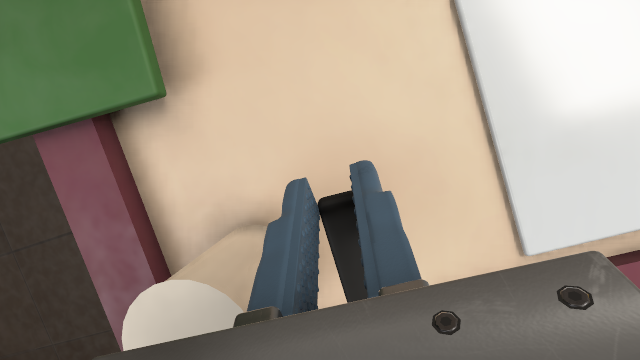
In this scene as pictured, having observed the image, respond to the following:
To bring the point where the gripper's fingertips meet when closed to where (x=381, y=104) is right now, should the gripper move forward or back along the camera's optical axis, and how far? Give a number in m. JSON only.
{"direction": "forward", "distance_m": 0.150}

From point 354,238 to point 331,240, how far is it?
11mm

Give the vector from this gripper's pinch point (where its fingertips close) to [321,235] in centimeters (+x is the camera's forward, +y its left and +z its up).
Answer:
(17.6, 0.5, -5.2)

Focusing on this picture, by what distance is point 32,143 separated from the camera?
133.8 centimetres

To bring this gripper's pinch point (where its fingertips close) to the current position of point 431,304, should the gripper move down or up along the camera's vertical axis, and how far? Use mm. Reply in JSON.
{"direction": "down", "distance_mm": 19}

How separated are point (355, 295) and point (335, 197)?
0.169 ft

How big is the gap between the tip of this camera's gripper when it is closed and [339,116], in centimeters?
17.0

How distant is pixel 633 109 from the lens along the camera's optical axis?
0.27 m

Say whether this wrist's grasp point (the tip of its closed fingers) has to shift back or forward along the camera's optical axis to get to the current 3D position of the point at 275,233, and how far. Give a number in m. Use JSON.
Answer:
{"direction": "back", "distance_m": 0.035}

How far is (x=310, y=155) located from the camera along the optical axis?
1.052 feet

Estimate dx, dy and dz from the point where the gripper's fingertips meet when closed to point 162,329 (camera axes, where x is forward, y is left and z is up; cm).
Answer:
(6.0, 10.9, -9.3)

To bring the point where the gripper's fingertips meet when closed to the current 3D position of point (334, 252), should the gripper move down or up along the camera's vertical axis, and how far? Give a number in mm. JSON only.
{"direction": "down", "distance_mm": 31}

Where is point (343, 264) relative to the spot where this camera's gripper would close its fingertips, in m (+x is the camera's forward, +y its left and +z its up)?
(0.006, -0.005, -0.037)

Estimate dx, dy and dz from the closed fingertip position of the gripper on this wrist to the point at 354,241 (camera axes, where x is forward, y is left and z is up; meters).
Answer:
(0.002, -0.010, -0.025)

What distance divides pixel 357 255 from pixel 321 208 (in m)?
0.03

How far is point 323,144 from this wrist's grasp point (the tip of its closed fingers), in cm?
16.7

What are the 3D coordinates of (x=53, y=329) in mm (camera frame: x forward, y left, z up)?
(1459, 1178, -661)

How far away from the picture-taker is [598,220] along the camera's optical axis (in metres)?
0.28

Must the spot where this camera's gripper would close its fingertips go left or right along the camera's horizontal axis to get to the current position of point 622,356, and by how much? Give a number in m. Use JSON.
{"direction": "right", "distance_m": 0.035}

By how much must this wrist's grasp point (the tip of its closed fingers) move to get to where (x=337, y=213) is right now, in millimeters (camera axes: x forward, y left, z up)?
(-1, -2, -12)
